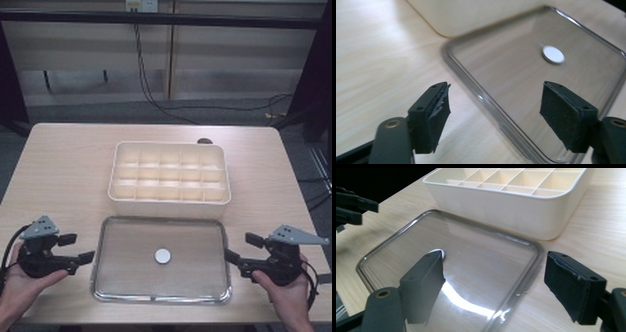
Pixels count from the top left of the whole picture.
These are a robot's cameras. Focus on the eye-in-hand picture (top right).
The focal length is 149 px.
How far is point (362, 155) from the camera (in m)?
0.058
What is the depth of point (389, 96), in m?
0.154
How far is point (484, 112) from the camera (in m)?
0.164
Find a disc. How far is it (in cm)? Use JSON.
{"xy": [553, 54], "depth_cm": 24.1}
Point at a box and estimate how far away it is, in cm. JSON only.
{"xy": [472, 17], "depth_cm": 20.6}
